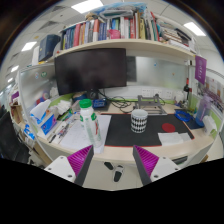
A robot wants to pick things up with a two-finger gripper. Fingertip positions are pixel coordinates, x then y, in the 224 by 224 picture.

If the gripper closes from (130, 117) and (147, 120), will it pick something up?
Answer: Yes

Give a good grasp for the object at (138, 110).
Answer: [[130, 118], [147, 120]]

